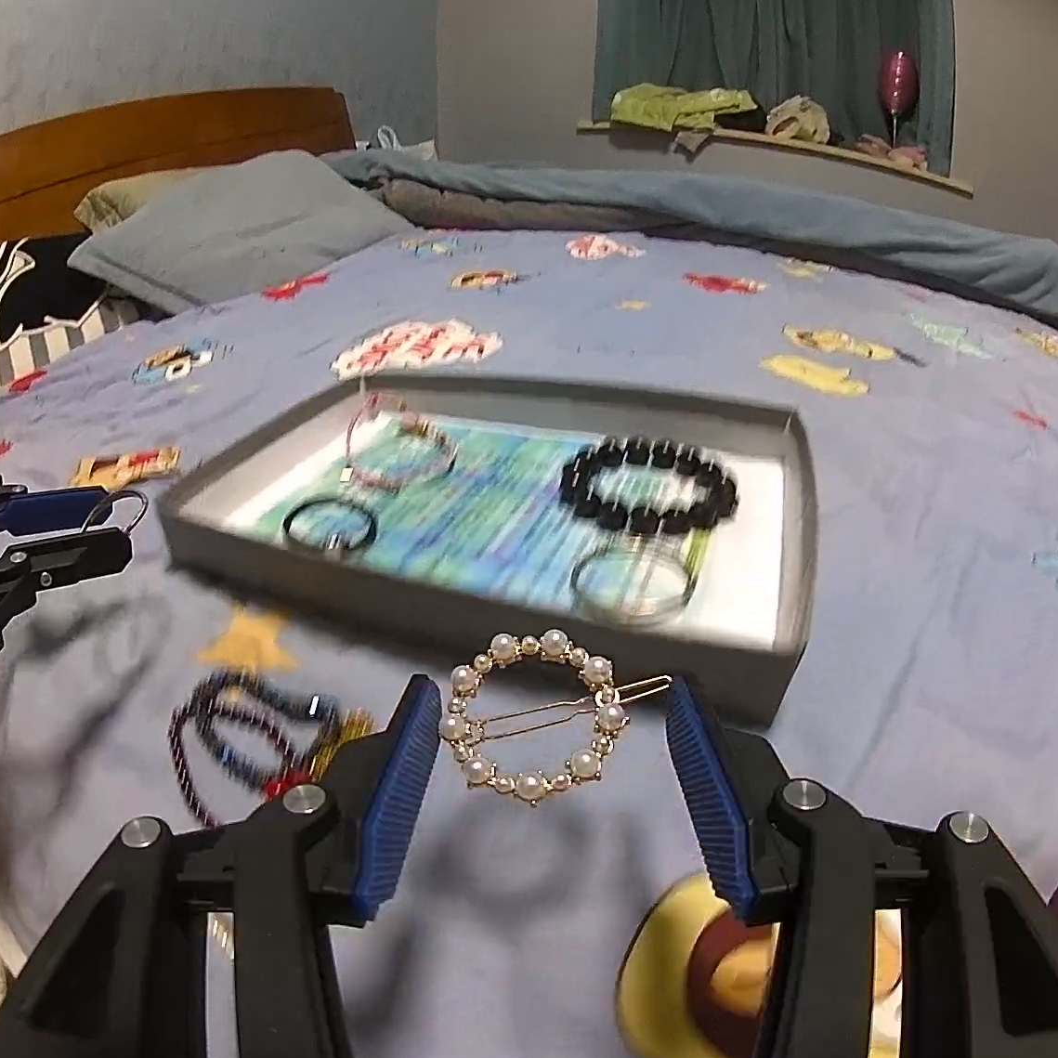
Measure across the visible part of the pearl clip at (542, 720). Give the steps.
Physical size ≈ 4.3 cm
Edge pixels: (450, 681), (612, 750)
Apparent size = √((612 - 450)² + (750 - 681)²) = 176 px
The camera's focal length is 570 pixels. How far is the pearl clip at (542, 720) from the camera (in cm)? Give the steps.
Depth = focal length × physical size / apparent size = 570 × 4.3 / 176 = 13.9 cm
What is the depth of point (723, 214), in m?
1.011
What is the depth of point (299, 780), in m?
0.167
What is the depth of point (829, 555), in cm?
23.7
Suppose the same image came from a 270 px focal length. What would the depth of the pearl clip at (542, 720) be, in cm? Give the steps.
Depth = focal length × physical size / apparent size = 270 × 4.3 / 176 = 6.6 cm
